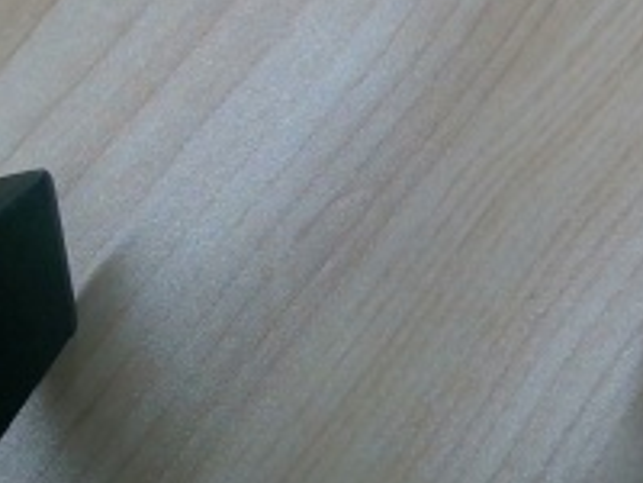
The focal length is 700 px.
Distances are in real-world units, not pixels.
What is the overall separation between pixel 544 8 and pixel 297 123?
0.151ft

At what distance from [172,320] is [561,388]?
0.176 feet

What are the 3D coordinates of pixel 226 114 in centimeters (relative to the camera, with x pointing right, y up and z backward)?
(-1.4, 2.0, -10.9)

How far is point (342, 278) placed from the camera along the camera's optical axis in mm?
99

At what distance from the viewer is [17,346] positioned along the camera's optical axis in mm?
76

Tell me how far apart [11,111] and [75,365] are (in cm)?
4.2

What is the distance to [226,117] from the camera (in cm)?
10.8

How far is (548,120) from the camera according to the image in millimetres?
105

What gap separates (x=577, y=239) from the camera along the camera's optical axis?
0.099 metres

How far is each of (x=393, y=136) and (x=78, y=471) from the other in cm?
6.3

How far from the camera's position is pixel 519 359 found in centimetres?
9.4

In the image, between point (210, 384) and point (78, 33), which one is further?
point (78, 33)

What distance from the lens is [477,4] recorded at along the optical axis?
0.113 metres

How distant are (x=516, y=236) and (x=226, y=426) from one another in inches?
1.88

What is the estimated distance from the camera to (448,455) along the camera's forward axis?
9.0 cm

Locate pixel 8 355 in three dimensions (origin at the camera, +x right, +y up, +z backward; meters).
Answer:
(-0.032, -0.012, -0.074)

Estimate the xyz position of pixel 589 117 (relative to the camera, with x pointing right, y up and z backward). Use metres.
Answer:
(0.042, 0.019, -0.105)

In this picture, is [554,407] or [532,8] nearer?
[554,407]

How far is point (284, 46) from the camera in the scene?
11.2cm
